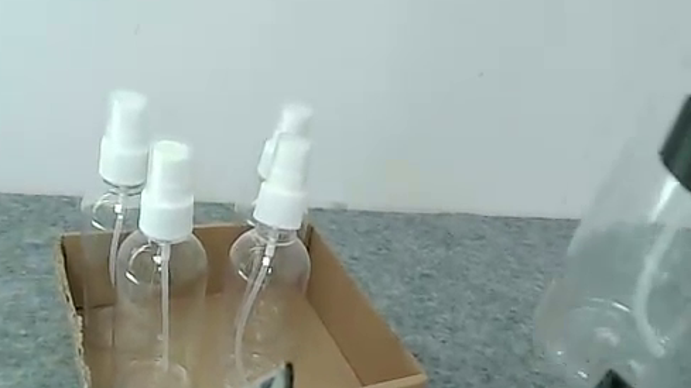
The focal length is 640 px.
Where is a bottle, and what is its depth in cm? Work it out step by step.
Location: (160, 275)
Endpoints: (116, 274), (205, 277)
Size in the image = √((205 − 116)² + (277 − 274)²) = 89 px
Real size ≈ 4.0 cm
Depth = focal length × real size / size in the image = 640 × 4.0 / 89 = 28.8 cm
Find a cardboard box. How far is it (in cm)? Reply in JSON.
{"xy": [352, 370], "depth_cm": 39.6}
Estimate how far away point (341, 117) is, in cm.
52.7
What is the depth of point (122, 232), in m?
0.333
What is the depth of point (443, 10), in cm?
50.1
